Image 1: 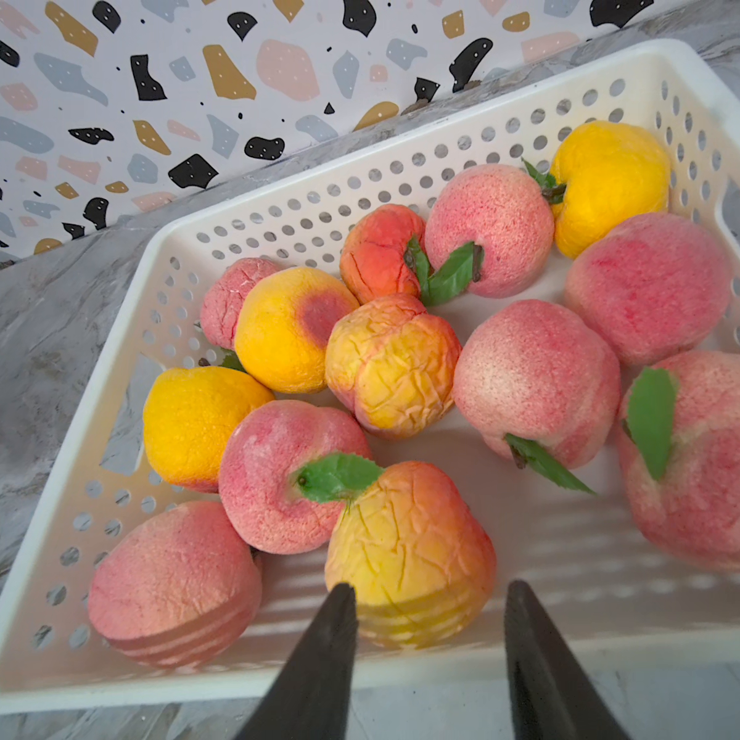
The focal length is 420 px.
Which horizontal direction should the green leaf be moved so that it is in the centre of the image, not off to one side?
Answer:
left
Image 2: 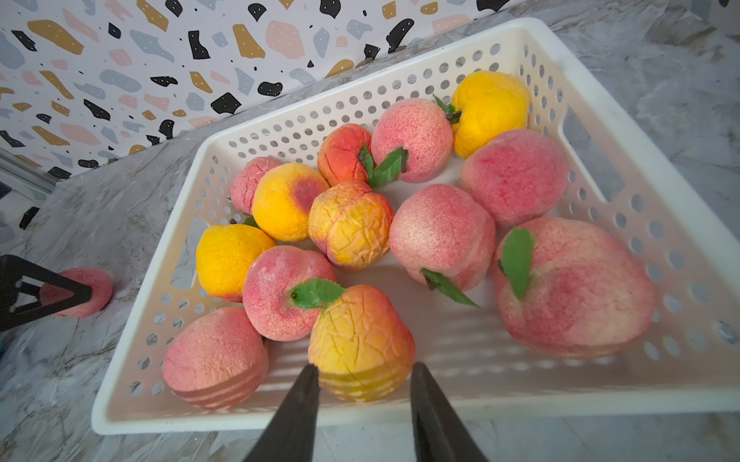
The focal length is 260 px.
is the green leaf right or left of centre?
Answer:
right
